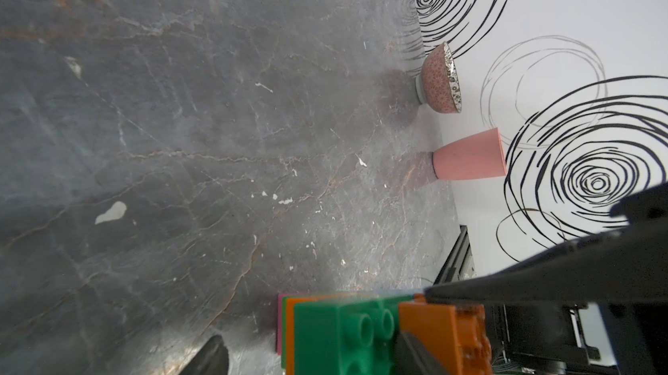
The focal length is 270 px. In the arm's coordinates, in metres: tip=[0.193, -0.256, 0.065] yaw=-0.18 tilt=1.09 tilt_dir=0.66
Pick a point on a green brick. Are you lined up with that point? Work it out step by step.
Green brick: at (333, 364)
Spot straight below the gripper: (308, 342)
Gap right in the image ≈ -0.005 m (measured in the arm's xy plane; from this camera angle, the point appears right of the landing spot)
Gap up in the image ≈ -0.002 m
Image right, in the arm's axes = (cos(yaw), sin(yaw)) = (cos(-0.18), sin(-0.18)) = (0.984, -0.179)
Image up, in the arm's axes = (-sin(yaw), cos(yaw)) = (0.179, 0.984)
Move = gap right · image right + gap up · image up = -0.005 · (0.984, -0.179) + (-0.002) · (0.179, 0.984) = (-0.005, -0.001) m
New position = tip + move = (0.193, -0.256) + (-0.005, -0.001) = (0.188, -0.257) m
Distance to move = √((-0.005)² + (-0.001)²) = 0.005 m
Lined up (within 0.02 m)? 0.005 < 0.02, so yes
